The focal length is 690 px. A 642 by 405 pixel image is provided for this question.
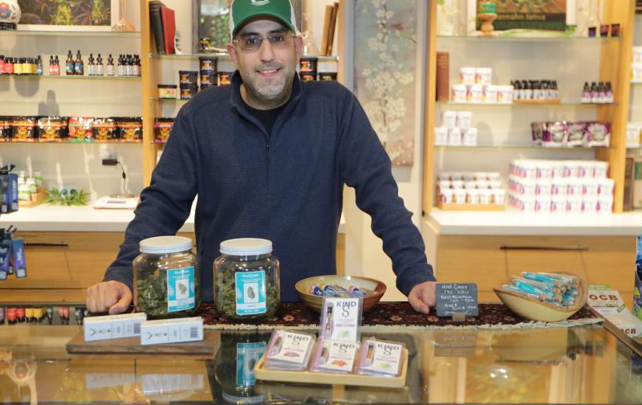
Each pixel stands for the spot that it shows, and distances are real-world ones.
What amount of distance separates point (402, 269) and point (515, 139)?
2.81m

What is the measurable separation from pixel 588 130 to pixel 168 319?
11.5ft

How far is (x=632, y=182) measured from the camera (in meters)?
4.35

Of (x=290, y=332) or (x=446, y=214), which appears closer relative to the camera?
(x=290, y=332)

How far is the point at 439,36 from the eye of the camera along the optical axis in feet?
14.4

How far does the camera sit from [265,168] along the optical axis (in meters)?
2.39

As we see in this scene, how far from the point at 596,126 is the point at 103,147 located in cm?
317

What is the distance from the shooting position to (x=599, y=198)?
4.30 m

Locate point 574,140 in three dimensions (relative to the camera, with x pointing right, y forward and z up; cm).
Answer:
(159, 438, 39)

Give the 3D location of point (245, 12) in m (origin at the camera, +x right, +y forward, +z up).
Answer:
(-0.23, 2.15, 0.59)

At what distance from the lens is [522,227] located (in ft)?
12.8

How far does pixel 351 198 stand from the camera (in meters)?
4.41

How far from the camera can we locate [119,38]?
14.7 feet

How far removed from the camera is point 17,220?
3.93 meters

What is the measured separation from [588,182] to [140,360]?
3514mm

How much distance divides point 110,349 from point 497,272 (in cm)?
286

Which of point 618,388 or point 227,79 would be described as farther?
point 227,79

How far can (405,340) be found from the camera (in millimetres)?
1596

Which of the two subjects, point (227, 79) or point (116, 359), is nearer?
point (116, 359)

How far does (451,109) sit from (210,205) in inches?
99.6

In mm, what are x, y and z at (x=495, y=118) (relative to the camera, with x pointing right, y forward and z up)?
(1153, 4592, 554)
